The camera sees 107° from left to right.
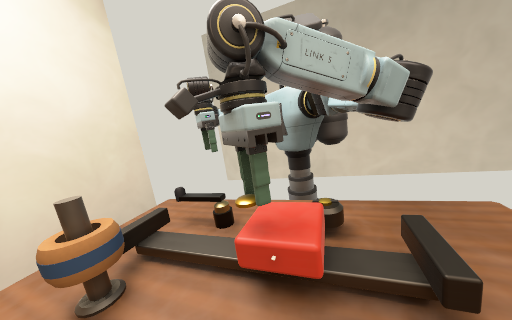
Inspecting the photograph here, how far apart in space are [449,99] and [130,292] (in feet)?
11.755

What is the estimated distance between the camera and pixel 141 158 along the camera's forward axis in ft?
6.000

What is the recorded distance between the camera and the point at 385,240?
1.193ft

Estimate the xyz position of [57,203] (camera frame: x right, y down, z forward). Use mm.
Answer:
(-290, 64, 281)

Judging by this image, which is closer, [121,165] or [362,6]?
[121,165]

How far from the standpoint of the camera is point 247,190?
29.9 cm

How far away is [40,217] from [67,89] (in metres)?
0.860

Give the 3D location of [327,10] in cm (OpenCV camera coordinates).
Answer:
(100.1, -209.3, 269.4)

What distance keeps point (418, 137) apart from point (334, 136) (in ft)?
8.724

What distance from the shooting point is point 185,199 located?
0.530m

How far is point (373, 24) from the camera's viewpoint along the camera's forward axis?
255.6cm

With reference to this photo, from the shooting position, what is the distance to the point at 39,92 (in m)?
1.212

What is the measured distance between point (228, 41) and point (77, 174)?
1.701 meters

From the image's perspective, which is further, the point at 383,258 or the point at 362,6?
the point at 362,6

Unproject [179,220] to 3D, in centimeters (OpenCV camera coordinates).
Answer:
(-23.0, 18.2, 58.0)

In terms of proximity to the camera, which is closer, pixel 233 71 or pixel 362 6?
pixel 233 71

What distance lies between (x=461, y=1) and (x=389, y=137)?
1675 millimetres

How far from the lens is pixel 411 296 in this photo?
240 millimetres

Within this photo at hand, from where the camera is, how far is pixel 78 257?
10.55 inches

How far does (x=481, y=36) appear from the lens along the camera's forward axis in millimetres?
2244

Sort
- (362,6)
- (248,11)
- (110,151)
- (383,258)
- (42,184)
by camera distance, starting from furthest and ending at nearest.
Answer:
(362,6) > (110,151) > (42,184) > (383,258) > (248,11)

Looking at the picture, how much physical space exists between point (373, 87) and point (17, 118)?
1.774m

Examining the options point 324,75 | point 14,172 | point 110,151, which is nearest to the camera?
point 324,75
